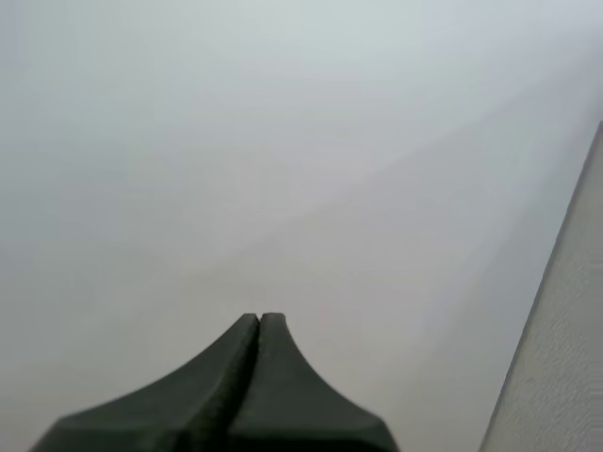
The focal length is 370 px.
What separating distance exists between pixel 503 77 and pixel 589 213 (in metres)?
0.17

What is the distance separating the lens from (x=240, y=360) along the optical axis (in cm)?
8.3

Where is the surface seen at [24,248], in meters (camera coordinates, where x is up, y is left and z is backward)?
(-0.016, 0.239, -0.308)

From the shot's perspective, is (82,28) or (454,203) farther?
(454,203)

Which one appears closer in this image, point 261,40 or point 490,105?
point 261,40

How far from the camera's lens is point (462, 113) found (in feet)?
1.12

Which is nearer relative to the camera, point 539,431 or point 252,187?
point 252,187

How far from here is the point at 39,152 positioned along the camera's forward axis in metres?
0.29

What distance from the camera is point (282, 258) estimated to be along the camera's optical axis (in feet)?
1.16

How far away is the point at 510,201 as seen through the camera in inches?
14.97

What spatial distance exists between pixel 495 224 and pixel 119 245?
373 millimetres

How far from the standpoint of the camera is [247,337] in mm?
96

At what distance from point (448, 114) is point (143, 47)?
271 millimetres

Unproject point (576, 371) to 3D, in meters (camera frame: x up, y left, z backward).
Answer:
(-0.150, -0.288, -0.383)

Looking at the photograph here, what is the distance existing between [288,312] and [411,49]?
0.893 feet

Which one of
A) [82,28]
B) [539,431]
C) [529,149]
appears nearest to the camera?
[82,28]

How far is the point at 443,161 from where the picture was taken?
0.35 meters

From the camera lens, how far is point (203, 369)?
0.241 ft

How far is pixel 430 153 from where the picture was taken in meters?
0.35

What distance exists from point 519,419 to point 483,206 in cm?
27.5

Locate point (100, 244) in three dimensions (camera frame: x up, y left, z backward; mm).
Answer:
(-13, 179, -320)

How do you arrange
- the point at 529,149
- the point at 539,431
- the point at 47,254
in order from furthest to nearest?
the point at 539,431, the point at 529,149, the point at 47,254

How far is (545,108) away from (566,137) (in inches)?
1.61
